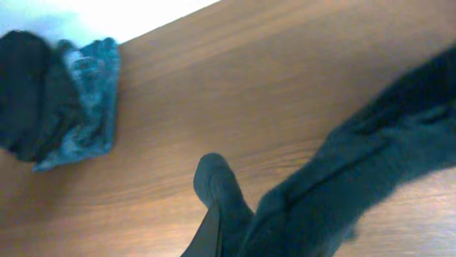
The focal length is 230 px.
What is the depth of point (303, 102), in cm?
40.1
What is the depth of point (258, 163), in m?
0.398
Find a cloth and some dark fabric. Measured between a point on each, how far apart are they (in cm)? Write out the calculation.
Cloth: at (92, 61), depth ≈ 52.4 cm
Dark fabric: at (40, 107), depth ≈ 44.1 cm
Difference across the image ≈ 12.4 cm
Depth difference = 52.4 - 44.1 = 8.3 cm
Distance = √(difference across the image² + depth difference²) = √(12.4² + 8.3²) = 14.9 cm
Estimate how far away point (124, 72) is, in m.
0.578
